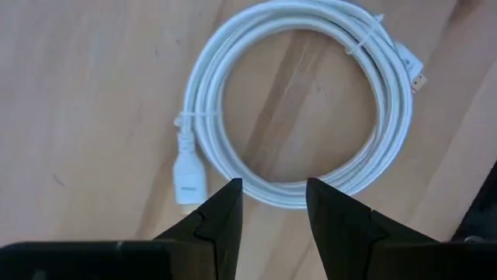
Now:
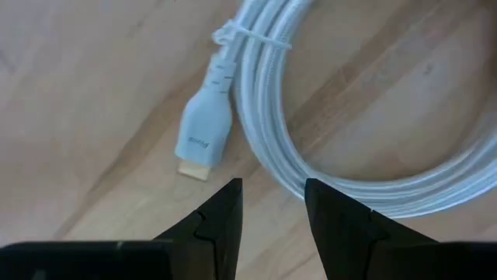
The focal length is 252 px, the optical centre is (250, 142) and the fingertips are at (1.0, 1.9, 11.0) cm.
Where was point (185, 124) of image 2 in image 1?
[177, 180]
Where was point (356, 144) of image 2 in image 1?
[297, 152]
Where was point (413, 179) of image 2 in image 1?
[350, 161]
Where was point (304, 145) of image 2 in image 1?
[262, 167]
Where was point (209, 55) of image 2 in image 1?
[176, 134]
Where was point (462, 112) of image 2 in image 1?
[357, 106]
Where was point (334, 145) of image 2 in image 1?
[283, 159]
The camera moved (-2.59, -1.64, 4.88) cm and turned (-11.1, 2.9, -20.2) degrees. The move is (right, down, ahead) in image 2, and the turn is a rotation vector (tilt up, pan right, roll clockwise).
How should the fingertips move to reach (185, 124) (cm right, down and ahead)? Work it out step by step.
Same point in image 1: (177, 180)
Lens distortion: small
Without the rotation = (177, 180) rotated by (11.1, -2.9, 20.2) degrees = (163, 102)
Disparity in x = 163 - 185 = -22 px
Pixels from centre = 163 - 250 = -87 px
Depth = (focal length · move right - pixels from centre · move ahead) / disparity = (252 · (-2.59) - (-87) · 4.88) / (-22) = (-652.68 - (-424.56)) / (-22) = -228.12 / (-22) = 10.4 cm
Right of the camera = (x - centre x) · depth / focal length = (185 - 250) · 10.4 / 252 = -2.7 cm
Down from the camera = (y - centre y) · depth / focal length = (124 - 142) · 10.4 / 252 = -0.7 cm
From the fingertips = (right, down, depth) - fingertips = (-2.7, -0.7, 10.4) - (1.0, 1.9, 11.0) = (-3.7, -2.6, -0.6) cm
Would the fingertips close on that exact spot? no
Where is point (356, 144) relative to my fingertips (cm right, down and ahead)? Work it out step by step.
Same point in image 1: (297, 152)
Lens distortion: small
Without the rotation = (297, 152) rotated by (11.1, -2.9, 20.2) degrees = (287, 117)
Disparity in x = 287 - 356 = -69 px
Pixels from centre = 287 - 250 = 37 px
Depth = (focal length · move right - pixels from centre · move ahead) / disparity = (252 · (-2.59) - 37 · 4.88) / (-69) = (-652.68 - 180.56) / (-69) = -833.24 / (-69) = 12.1 cm
Right of the camera = (x - centre x) · depth / focal length = (356 - 250) · 12.1 / 252 = 5.1 cm
Down from the camera = (y - centre y) · depth / focal length = (144 - 142) · 12.1 / 252 = 0.1 cm
From the fingertips = (right, down, depth) - fingertips = (5.1, 0.1, 12.1) - (1.0, 1.9, 11.0) = (4.1, -1.8, 1.1) cm
Would the fingertips close on that exact spot? no
